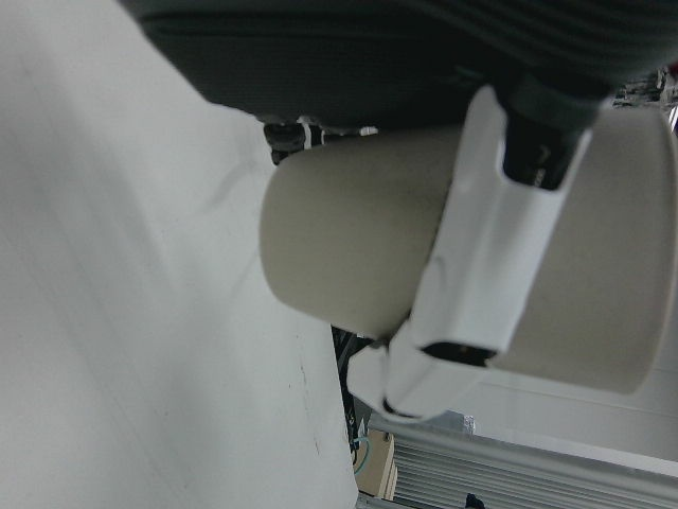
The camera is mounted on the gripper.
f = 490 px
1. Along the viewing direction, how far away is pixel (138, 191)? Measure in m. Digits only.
0.326
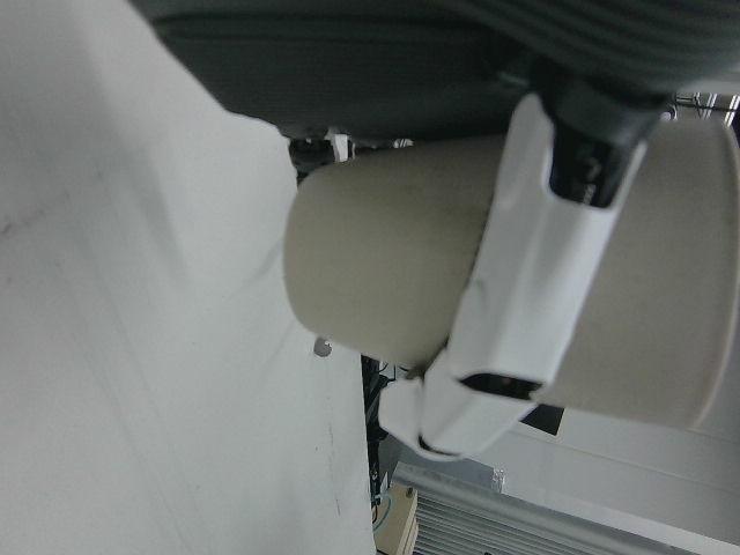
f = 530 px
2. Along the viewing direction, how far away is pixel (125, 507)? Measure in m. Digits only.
0.342
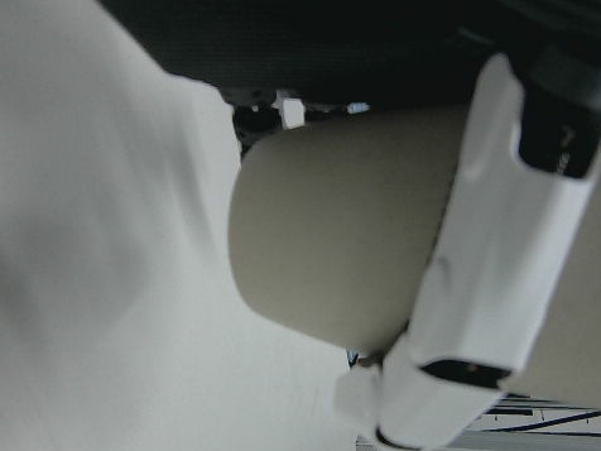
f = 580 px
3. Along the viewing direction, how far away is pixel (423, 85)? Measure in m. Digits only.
0.097
